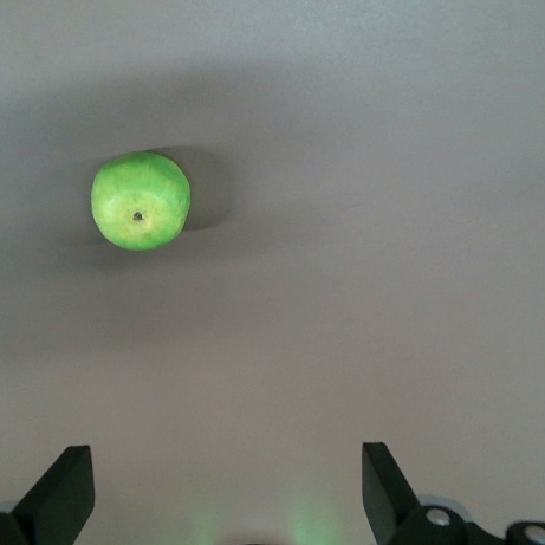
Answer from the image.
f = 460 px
From the image, the width of the apple at (141,189) is estimated at 3.0 in.
